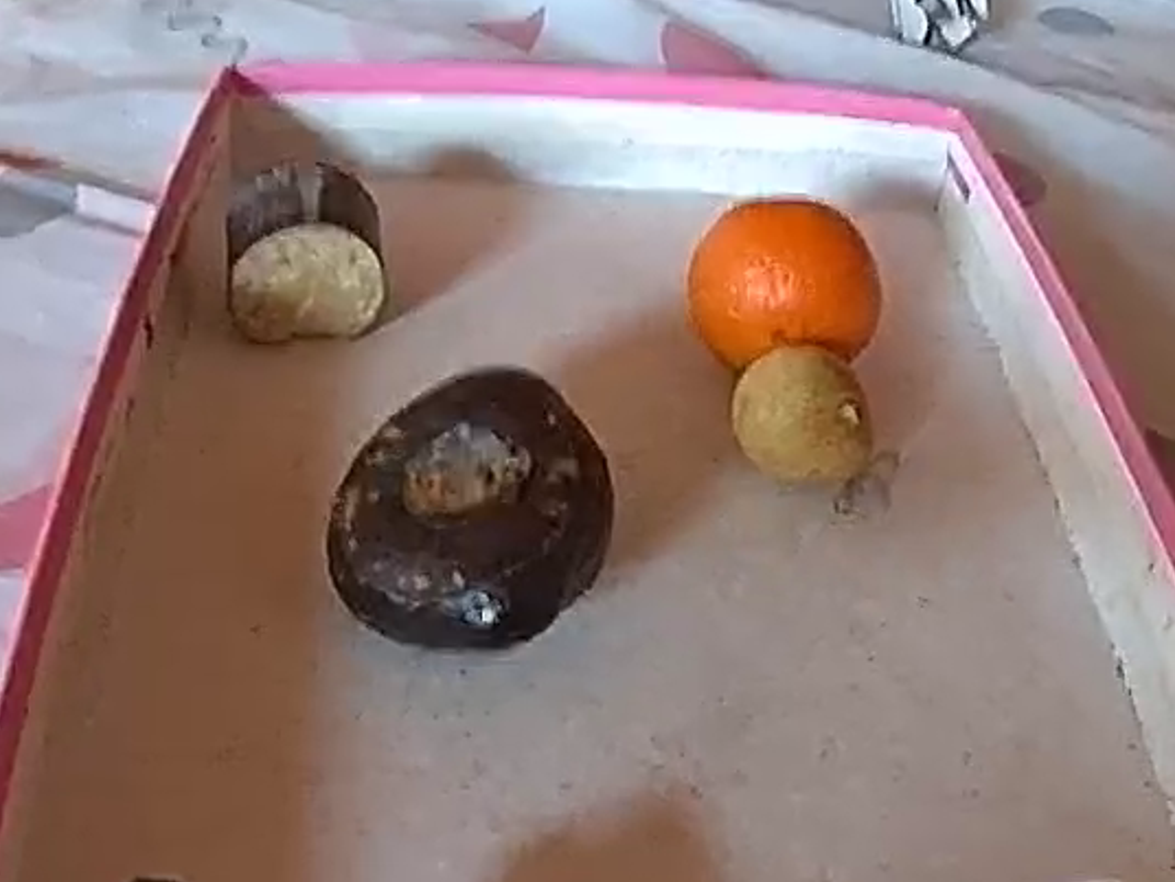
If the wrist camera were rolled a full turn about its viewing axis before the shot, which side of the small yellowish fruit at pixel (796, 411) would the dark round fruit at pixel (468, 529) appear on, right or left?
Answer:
left
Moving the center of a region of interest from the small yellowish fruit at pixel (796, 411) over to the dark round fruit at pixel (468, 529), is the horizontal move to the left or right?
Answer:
left
